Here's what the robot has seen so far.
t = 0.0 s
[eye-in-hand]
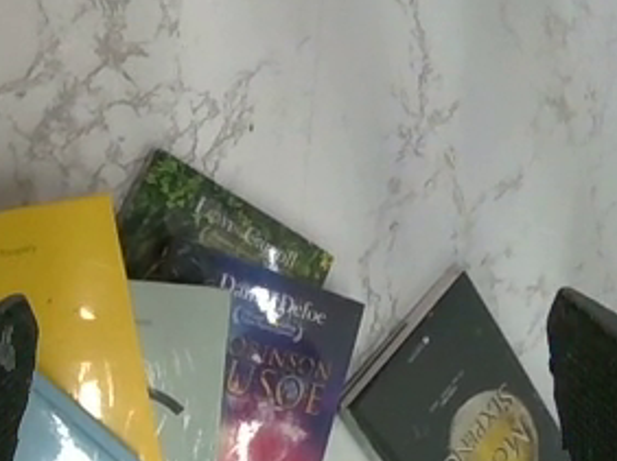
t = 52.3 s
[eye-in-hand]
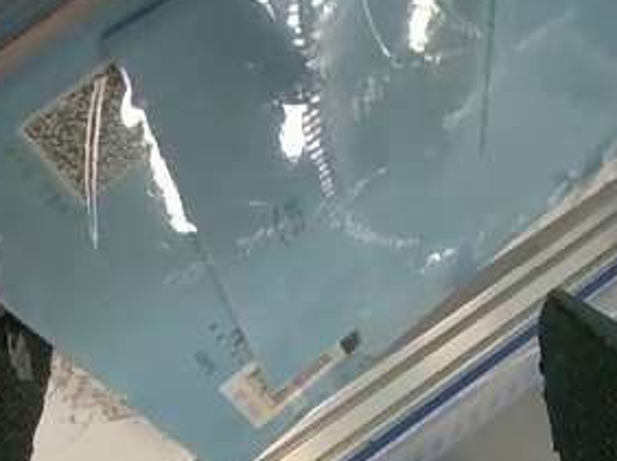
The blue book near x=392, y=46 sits 0.140 meters from the camera.
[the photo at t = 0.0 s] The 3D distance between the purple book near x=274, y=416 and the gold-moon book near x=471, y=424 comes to 0.190 meters.
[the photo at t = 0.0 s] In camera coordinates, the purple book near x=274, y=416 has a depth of 0.550 meters.
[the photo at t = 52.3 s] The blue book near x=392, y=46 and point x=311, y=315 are 0.071 meters apart.
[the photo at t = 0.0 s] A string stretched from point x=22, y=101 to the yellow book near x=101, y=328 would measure 0.140 meters.
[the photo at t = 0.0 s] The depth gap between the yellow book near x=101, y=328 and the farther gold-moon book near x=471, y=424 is 0.208 meters.
